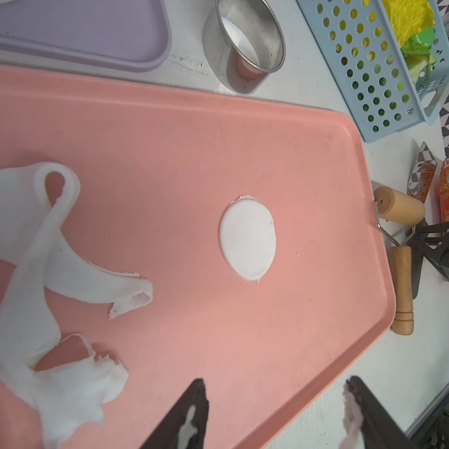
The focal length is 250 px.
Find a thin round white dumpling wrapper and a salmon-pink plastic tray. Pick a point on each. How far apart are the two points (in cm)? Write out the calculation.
Thin round white dumpling wrapper: pixel (248, 241), depth ≈ 23.5 cm
Salmon-pink plastic tray: pixel (156, 128), depth ≈ 19.6 cm
Difference across the image ≈ 10.9 cm
Depth difference = 23.5 − 19.6 = 3.9 cm
Straight-line distance = √(difference across the image² + depth difference²) = √(10.9² + 3.9²) = 11.6 cm
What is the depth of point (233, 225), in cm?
22.7
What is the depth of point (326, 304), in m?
0.291
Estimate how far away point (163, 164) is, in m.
0.196
